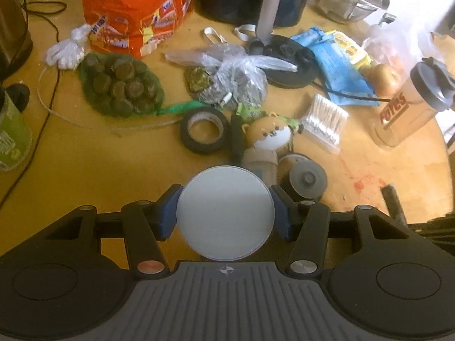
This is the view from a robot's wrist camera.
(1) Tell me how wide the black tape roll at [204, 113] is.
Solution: roughly 0.067 m
